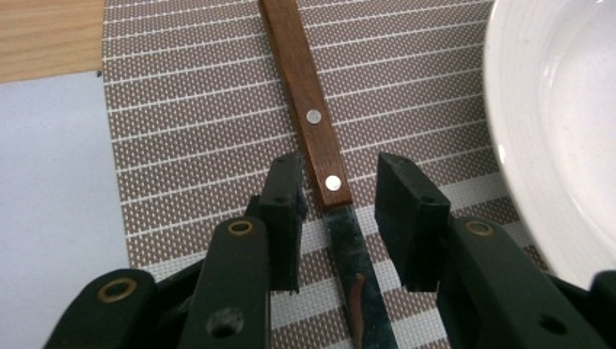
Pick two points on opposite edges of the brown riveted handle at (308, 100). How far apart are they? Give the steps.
Physical span ≈ 1.4 cm
Endpoints: (290, 106), (323, 96)
Span in the image = √((323 − 290)² + (106 − 96)²) = 34 px
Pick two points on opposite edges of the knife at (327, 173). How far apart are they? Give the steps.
Physical span ≈ 1.4 cm
Endpoints: (310, 178), (343, 169)
Span in the image = √((343 − 310)² + (178 − 169)²) = 34 px
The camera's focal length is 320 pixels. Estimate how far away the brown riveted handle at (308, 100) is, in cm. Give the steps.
Depth = focal length × physical span / span in the image = 320 × 1.4 / 34 = 13.2 cm
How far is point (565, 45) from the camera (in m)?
0.14
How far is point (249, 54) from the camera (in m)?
0.14
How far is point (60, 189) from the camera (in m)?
0.12
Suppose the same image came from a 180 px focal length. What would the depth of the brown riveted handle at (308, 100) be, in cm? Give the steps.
Depth = focal length × physical span / span in the image = 180 × 1.4 / 34 = 7.4 cm
